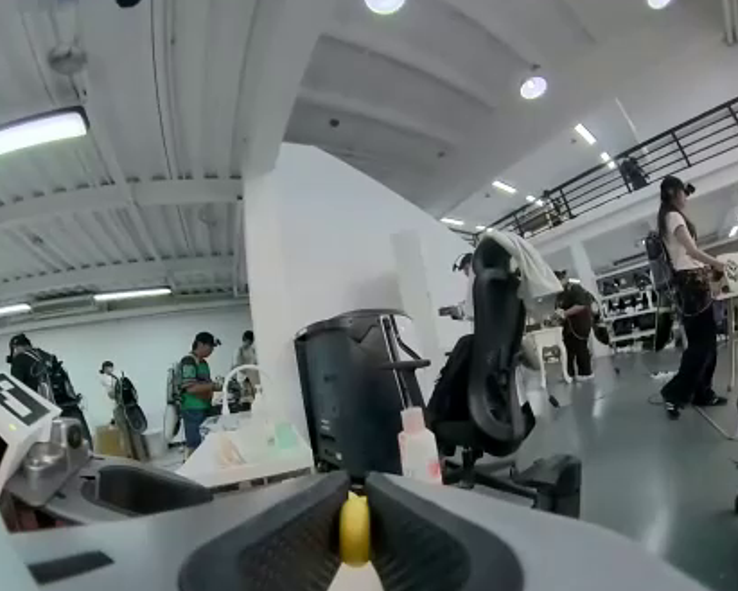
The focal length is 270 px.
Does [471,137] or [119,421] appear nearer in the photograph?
[119,421]

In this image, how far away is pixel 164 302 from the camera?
386.7cm

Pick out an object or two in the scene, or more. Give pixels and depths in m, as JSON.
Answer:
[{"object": "yellow brush", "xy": [356, 527], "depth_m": 0.081}]

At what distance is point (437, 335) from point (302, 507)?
7.729ft

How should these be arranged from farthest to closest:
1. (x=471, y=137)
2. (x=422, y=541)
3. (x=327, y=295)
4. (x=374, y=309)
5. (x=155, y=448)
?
(x=471, y=137) > (x=155, y=448) > (x=327, y=295) > (x=374, y=309) > (x=422, y=541)

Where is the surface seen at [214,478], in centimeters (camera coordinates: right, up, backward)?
(-48.6, -56.0, -64.7)

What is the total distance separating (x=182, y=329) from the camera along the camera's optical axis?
390.9 cm

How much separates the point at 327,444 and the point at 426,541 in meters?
1.674

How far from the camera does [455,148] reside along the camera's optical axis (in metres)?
5.953

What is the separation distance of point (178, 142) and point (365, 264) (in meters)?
2.133

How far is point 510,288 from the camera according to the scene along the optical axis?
0.981 meters

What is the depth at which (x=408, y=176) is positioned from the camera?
6535mm

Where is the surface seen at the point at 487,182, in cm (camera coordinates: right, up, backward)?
(269.5, 263.9, -584.1)

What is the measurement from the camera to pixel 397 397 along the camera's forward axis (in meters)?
1.455

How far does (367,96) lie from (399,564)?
5519 mm

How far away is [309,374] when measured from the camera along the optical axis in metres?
1.646

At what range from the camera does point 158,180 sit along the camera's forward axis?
79.68 inches

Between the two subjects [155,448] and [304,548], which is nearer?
[304,548]
